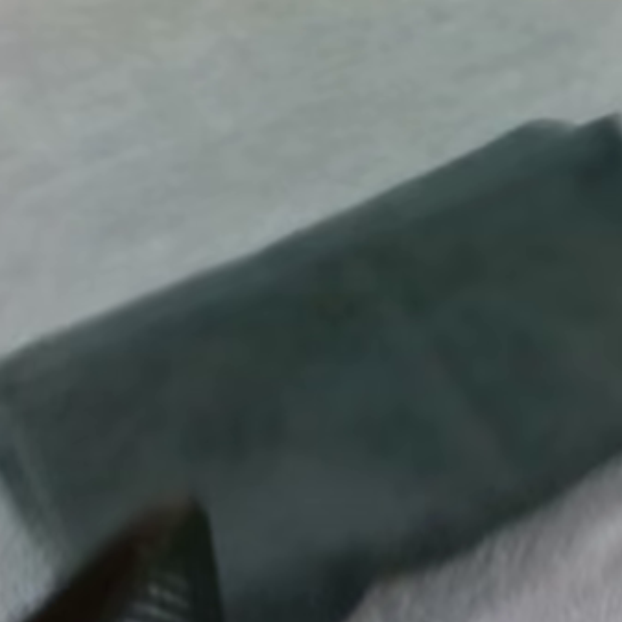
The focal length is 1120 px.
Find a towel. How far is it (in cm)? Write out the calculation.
Location: (390, 373)
Edge pixels: (276, 244), (418, 567)
Span in the image = sqrt((418 - 276)^2 + (567 - 244)^2) = 353 px
Actual span ≈ 13.3 cm
Depth = focal length * actual span / span in the image = 1120 * 13.3 / 353 = 42.2 cm
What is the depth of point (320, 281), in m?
0.42
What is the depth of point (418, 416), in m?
0.40
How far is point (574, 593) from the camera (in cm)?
37.7
